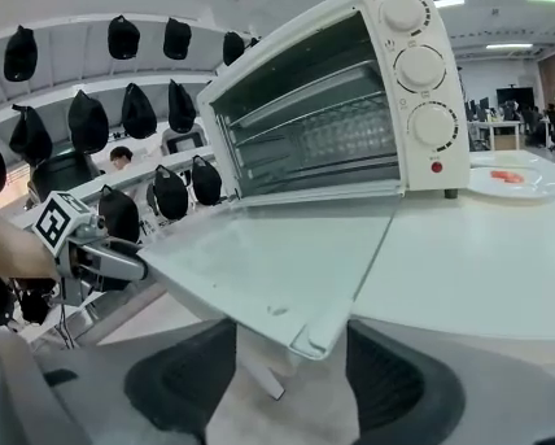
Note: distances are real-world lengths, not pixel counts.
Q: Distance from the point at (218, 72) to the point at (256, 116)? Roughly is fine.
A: 1855 mm
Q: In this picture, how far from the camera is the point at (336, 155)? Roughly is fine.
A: 477 mm
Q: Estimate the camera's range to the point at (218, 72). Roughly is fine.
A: 1588 mm
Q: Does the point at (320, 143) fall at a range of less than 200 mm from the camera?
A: no
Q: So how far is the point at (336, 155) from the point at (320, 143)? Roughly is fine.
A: 54 mm
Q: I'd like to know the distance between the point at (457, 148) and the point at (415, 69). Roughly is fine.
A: 90 mm
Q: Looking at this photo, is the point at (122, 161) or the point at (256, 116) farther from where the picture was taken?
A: the point at (122, 161)
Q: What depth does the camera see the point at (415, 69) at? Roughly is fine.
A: 134 mm
